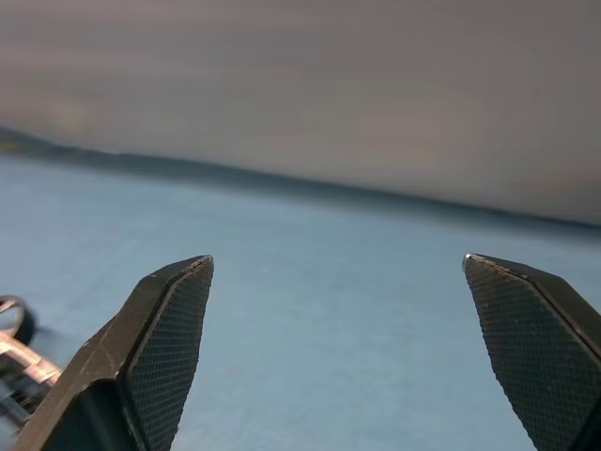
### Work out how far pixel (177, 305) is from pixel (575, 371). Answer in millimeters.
about 75 mm

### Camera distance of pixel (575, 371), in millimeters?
about 64 mm

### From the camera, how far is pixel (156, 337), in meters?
about 0.068 m

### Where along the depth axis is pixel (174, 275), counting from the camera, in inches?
about 3.2 in

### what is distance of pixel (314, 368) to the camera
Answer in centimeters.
about 29.5 cm

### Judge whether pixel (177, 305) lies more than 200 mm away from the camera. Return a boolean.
false

